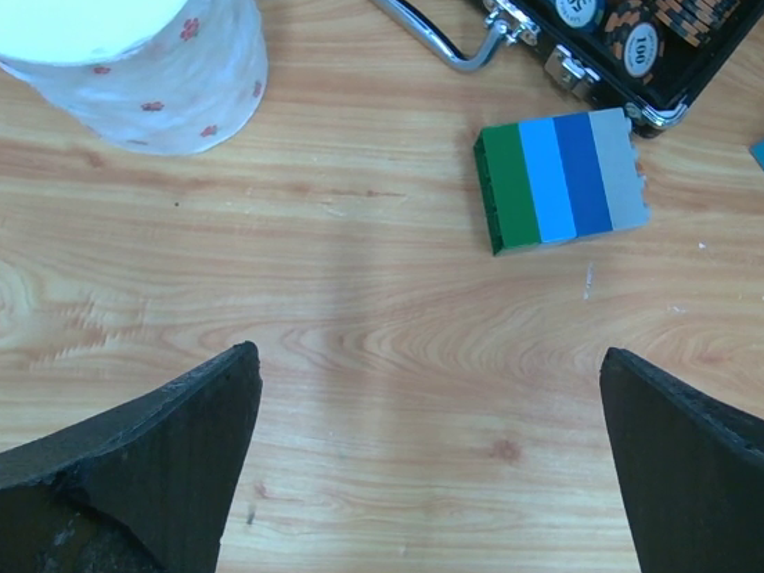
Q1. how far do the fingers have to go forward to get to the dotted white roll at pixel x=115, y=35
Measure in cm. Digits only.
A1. 12.3

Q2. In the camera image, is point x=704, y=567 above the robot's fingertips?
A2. no

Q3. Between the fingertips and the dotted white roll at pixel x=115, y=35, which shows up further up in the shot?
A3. the dotted white roll at pixel x=115, y=35

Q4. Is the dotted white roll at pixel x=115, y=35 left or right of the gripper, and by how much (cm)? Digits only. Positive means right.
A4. -11.4

